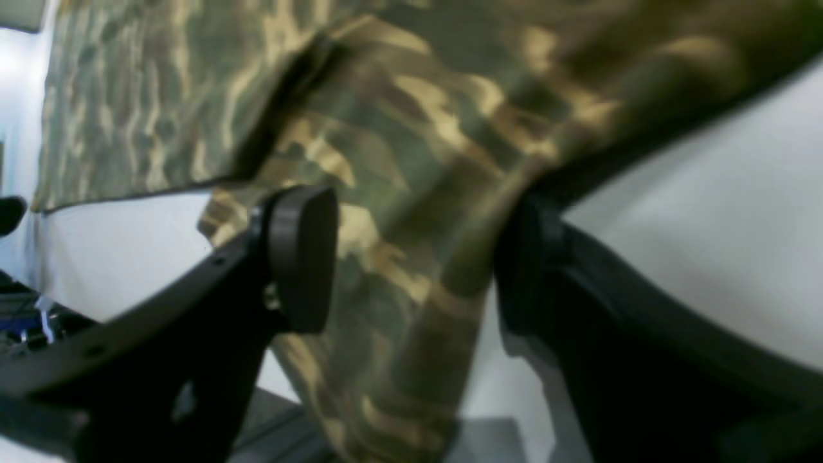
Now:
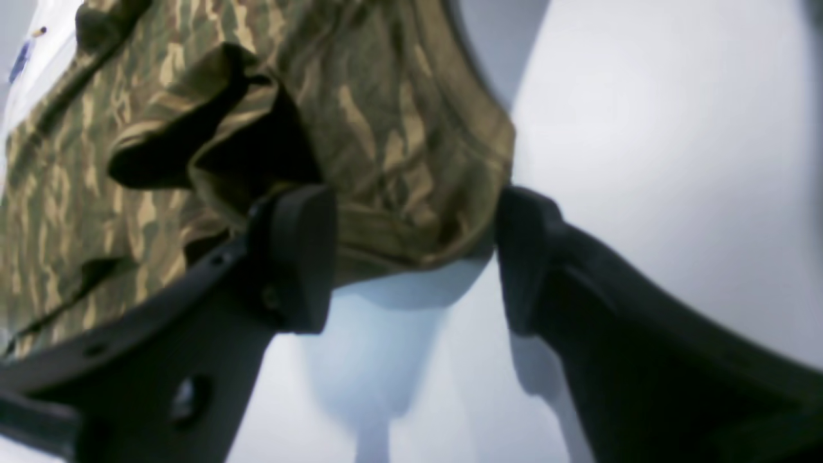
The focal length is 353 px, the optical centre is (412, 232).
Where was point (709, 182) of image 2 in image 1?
out of view
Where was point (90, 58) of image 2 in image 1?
out of view
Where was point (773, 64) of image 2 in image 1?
out of view
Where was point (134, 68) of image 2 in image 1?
out of view
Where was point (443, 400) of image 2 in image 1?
out of view
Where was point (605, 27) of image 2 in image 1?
out of view
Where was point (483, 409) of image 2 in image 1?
out of view
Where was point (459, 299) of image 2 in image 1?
out of view
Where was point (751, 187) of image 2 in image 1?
out of view
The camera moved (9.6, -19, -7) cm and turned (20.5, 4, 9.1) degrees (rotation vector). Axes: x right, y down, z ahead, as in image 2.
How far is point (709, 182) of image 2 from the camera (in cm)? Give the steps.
Match in image 1: out of view, so can't triangulate
Depth ≈ 11.9 cm
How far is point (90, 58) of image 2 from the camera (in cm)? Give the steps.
Match in image 1: out of view, so can't triangulate
Depth ≈ 36.9 cm
